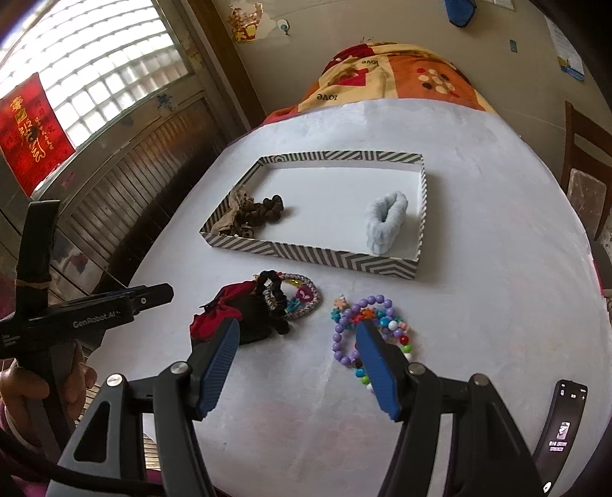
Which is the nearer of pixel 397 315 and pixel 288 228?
pixel 397 315

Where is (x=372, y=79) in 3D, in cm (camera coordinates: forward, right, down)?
(44.9, 20.1, -47.4)

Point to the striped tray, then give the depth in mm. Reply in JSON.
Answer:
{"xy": [314, 258], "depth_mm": 287}

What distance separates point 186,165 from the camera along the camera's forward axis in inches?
25.17

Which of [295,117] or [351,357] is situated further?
[295,117]

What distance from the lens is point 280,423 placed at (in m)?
0.19

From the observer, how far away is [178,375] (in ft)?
0.22

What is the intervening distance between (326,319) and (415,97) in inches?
20.64

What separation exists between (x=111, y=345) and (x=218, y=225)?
32.5 cm

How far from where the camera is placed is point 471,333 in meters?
0.18

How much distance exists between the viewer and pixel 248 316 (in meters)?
0.24

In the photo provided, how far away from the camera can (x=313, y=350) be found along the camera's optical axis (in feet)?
0.77

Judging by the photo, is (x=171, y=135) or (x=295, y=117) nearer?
(x=295, y=117)

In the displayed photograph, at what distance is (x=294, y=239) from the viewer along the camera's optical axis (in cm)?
33.7

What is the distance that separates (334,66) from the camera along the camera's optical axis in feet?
1.82

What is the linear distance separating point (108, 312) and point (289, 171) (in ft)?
1.39

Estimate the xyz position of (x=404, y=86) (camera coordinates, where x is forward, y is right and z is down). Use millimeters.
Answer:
(420, 274, -442)

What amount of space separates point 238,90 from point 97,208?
0.67 meters
